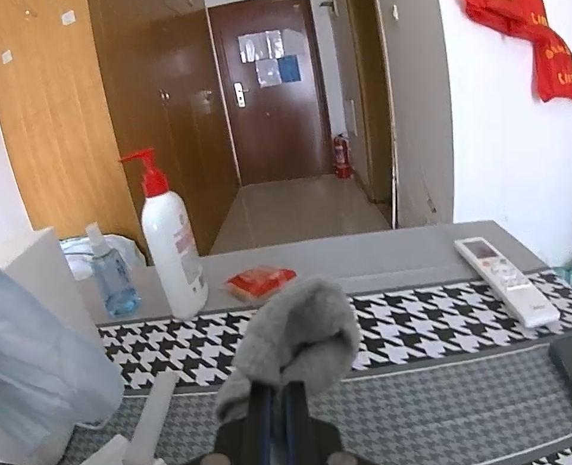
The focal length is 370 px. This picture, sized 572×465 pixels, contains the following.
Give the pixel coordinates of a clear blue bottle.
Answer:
(112, 279)

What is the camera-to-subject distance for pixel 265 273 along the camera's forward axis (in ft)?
1.394

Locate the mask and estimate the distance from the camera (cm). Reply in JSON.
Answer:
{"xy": [26, 368], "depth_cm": 14.6}

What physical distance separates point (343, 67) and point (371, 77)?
743 mm

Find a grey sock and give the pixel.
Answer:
[306,333]

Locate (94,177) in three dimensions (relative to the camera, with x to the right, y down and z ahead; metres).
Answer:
(-0.792, -0.260, 1.372)

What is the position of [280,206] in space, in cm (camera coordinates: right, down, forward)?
(-5.0, -21.8, 309.8)

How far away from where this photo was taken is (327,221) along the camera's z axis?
2.660 meters

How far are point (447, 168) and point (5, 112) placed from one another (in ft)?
6.228

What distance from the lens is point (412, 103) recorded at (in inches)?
61.76

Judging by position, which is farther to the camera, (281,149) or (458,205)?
(281,149)

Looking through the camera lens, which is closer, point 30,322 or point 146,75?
point 30,322

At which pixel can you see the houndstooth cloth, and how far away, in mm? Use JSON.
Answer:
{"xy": [425, 333], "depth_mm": 324}

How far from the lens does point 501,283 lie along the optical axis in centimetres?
34.8

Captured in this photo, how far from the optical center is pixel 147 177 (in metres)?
0.369

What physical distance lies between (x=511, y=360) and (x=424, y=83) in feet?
4.551

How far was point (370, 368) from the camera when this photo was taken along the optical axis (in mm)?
294

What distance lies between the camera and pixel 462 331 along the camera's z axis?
0.316 meters

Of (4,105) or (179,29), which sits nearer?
(4,105)

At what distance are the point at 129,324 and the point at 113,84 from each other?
1288 millimetres

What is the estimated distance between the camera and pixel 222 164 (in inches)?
127.18
